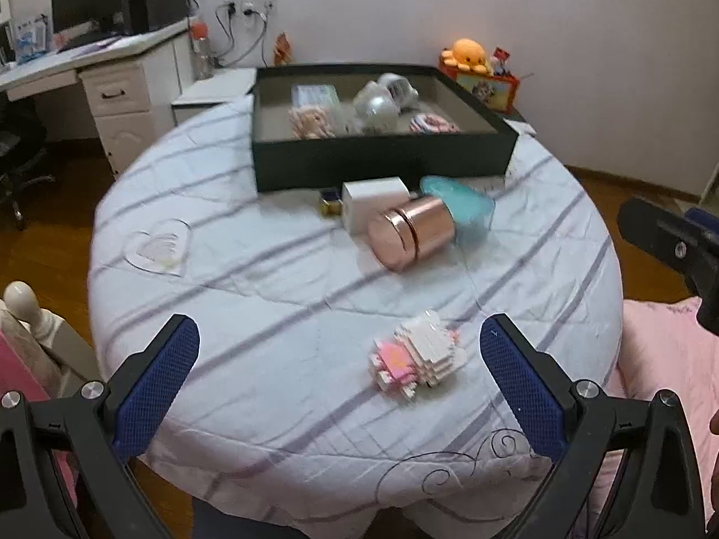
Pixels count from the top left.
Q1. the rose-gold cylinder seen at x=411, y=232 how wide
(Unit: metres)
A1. 0.04 m

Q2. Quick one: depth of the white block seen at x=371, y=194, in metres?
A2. 0.27 m

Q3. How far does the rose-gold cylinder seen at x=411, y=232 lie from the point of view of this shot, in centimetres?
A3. 23 cm

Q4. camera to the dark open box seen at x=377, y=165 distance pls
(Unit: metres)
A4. 0.32 m

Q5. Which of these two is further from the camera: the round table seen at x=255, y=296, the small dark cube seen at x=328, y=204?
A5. the small dark cube

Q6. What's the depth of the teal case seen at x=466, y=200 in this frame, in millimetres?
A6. 275 mm

